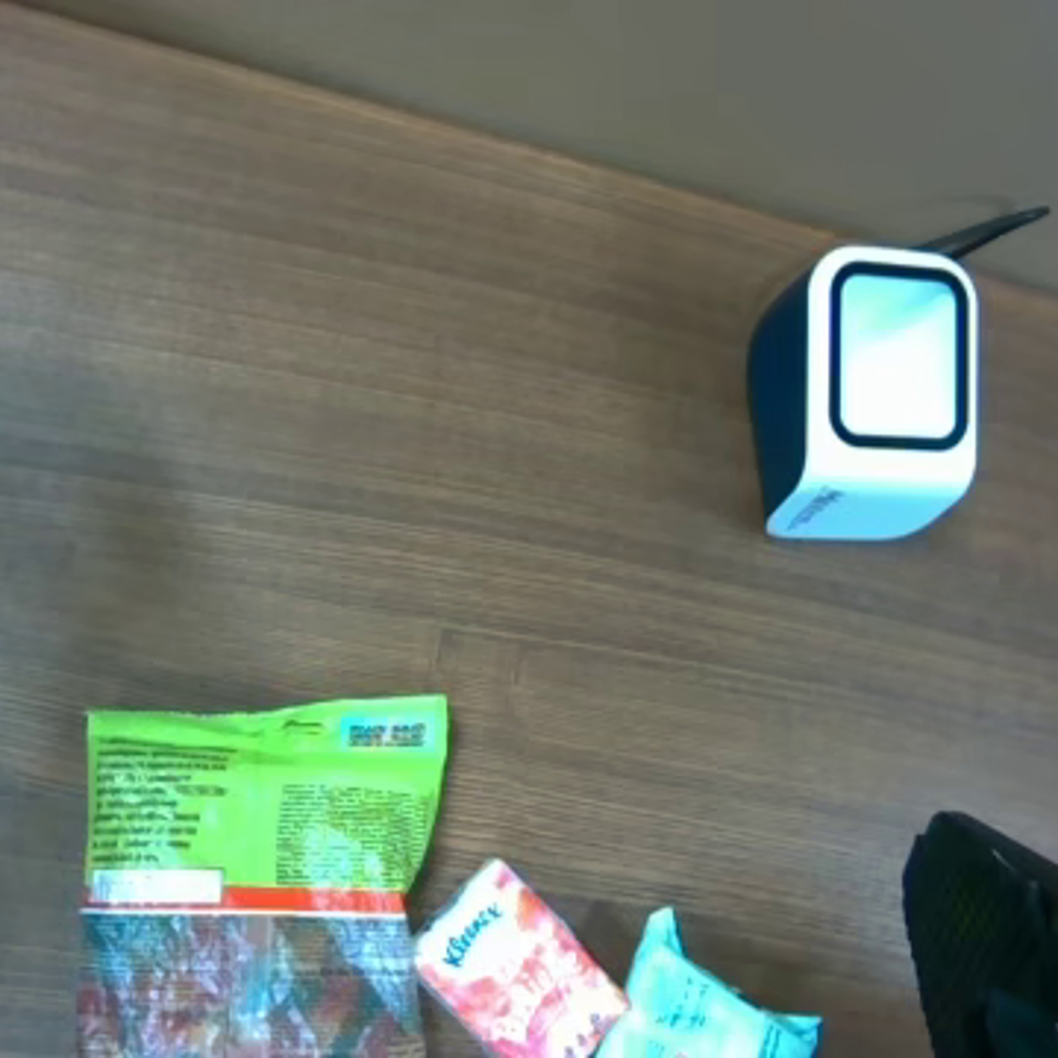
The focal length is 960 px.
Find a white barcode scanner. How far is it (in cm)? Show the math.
Pixel: (862, 348)
Edge pixels: (755, 329), (976, 391)
Size in the image = √((976 - 755)² + (391 - 329)²) = 230 px
Physical size ≈ 10.5 cm
Distance from the camera = focal length · physical size / size in the image = 960 · 10.5 / 230 = 43.8 cm
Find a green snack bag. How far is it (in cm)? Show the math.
Pixel: (263, 809)
Edge pixels: (86, 877), (412, 877)
Size in the image = 412 - 86 = 326 px
Physical size ≈ 12.1 cm
Distance from the camera = focal length · physical size / size in the image = 960 · 12.1 / 326 = 35.6 cm
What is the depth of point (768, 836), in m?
0.426
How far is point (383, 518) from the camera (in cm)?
44.2
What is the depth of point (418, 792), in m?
0.382
